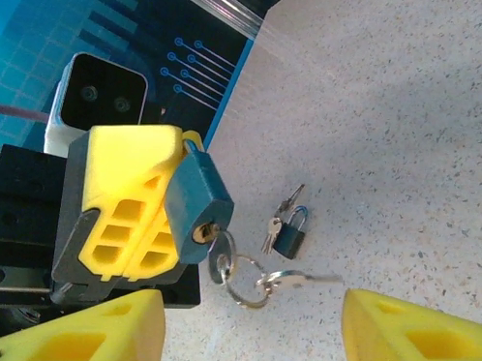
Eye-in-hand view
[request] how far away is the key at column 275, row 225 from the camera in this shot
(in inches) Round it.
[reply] Depth: 16 in.
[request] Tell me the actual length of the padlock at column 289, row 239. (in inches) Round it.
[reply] It comes to about 2 in.
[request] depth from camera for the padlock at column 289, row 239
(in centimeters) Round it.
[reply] Estimated at 36 cm.
